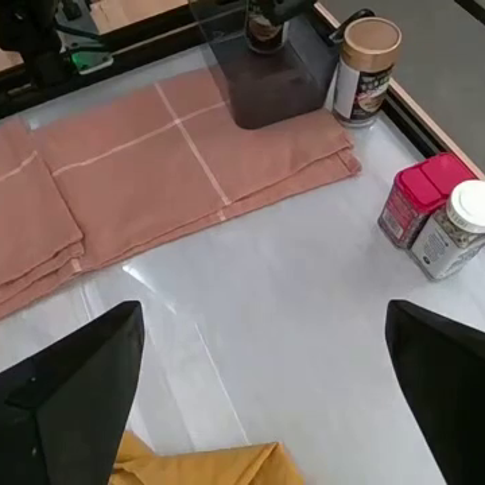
<question>If the red-lidded jar at column 425, row 182 were pushed farther away from the gripper in the camera view, which side of the gripper would it end up on, left or right? Return JSON.</question>
<answer>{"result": "right"}</answer>
<question>For someone being photographed and looking back at this camera, is the red-lidded jar at column 425, row 182 on their right or left? Return JSON.</question>
<answer>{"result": "left"}</answer>
<question>If the gripper was sweeping rightward in the camera view to line up with the spice jar at column 460, row 228 and stopped now, which describes its error, stopped short or overshot? Return JSON.</question>
<answer>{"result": "stopped short"}</answer>
